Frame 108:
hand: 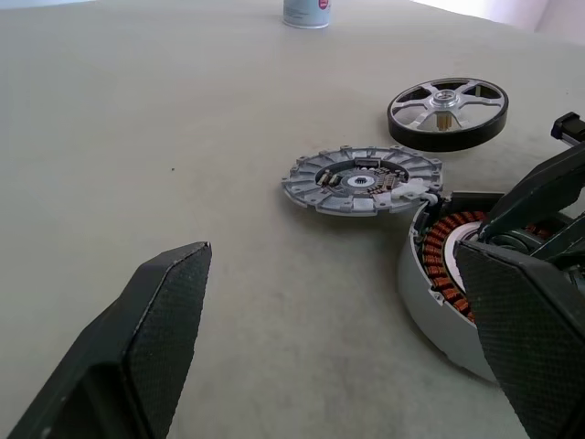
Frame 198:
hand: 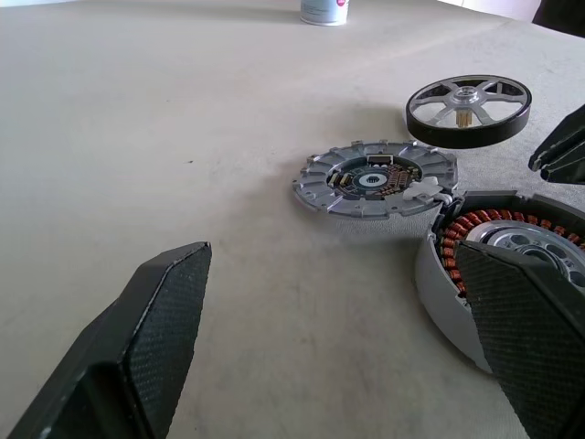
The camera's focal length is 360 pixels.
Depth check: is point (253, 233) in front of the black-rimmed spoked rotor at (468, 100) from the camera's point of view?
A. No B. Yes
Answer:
B
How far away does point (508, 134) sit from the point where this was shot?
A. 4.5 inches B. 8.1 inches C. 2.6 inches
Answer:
B
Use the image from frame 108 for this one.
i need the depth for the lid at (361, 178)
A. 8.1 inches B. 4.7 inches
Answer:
A
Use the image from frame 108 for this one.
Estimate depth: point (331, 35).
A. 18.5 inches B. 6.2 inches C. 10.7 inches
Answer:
A
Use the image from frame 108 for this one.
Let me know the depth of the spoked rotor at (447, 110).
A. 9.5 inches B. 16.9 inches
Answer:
A
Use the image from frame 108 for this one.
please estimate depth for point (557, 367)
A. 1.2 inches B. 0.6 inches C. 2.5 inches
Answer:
C
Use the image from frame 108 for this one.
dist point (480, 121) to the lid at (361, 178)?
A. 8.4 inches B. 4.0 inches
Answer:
B
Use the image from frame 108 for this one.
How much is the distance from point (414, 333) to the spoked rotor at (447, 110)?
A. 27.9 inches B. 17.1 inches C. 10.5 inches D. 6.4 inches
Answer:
D
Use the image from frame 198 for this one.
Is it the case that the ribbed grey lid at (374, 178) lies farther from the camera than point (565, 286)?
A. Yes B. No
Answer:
A
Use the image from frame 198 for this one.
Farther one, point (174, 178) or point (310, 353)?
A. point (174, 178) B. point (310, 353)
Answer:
A
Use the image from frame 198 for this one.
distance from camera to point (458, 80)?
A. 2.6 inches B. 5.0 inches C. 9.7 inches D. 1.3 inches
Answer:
C
